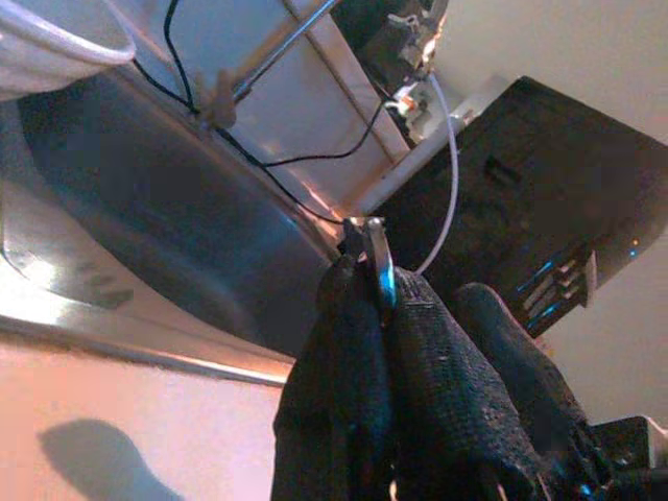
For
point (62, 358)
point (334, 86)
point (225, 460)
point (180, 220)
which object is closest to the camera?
point (62, 358)

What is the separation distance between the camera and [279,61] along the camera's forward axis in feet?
1.923

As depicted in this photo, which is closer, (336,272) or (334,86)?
(336,272)

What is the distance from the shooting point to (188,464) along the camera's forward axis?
0.474ft

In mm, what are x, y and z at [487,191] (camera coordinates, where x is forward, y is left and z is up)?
(651, -231, 92)

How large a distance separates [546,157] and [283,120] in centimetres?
40.5

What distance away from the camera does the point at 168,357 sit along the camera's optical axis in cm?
16.9

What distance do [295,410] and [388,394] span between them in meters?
0.014

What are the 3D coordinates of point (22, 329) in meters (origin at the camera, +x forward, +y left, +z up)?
(0.125, 0.095, -0.024)

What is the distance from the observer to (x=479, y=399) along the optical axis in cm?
6.0

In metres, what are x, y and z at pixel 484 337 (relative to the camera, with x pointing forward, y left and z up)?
(0.165, -0.057, -0.034)

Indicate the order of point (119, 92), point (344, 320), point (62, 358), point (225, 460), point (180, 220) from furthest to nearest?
point (180, 220) → point (119, 92) → point (225, 460) → point (62, 358) → point (344, 320)

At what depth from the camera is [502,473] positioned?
0.174 feet

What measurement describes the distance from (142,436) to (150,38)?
0.501 metres

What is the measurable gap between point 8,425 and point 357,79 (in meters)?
0.640

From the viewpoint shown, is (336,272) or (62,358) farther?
(62,358)

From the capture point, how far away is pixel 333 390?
6.2 cm

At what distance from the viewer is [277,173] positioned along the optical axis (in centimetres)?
72.0

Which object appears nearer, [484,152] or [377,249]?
[377,249]

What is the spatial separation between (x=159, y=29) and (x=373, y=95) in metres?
0.330

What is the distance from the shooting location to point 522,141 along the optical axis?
654 millimetres

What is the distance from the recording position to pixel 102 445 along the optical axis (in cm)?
12.3
